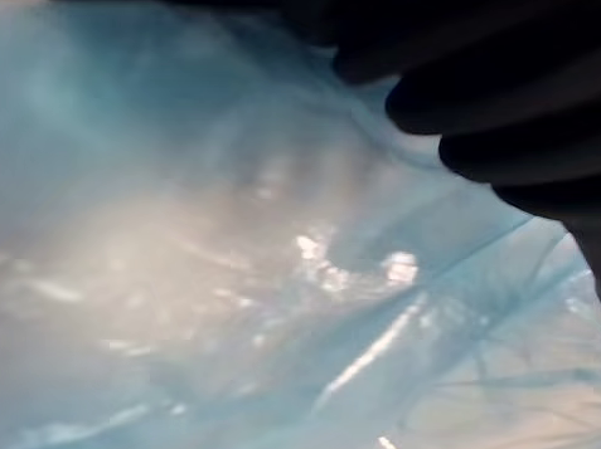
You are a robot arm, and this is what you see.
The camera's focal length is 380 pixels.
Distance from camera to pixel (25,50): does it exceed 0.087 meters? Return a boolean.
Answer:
True
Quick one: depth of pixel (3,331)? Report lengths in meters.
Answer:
Its depth is about 0.178 meters.
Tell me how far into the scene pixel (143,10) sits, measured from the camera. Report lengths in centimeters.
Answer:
16.3 centimeters or so.
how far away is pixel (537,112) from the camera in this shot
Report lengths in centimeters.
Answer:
I'd say 10.9 centimeters.
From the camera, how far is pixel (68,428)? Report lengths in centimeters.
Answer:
Estimated at 18.0 centimeters.
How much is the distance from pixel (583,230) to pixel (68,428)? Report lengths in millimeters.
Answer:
approx 232 millimeters
